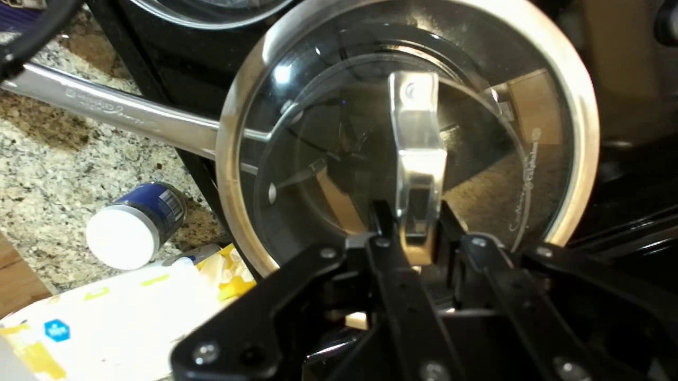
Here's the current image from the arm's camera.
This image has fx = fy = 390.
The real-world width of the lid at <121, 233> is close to 0.064 metres.
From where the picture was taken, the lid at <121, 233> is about 0.369 metres away.
